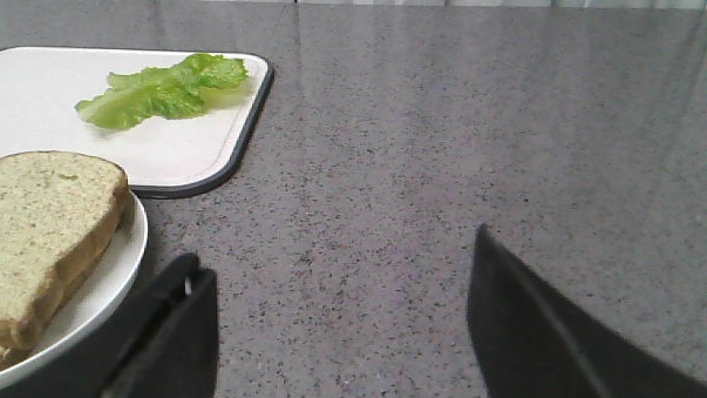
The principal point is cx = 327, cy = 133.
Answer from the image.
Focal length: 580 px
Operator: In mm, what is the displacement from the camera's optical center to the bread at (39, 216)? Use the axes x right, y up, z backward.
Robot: [-172, -50, -347]
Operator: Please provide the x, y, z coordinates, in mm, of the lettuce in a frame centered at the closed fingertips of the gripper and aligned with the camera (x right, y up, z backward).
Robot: [-149, 68, -403]
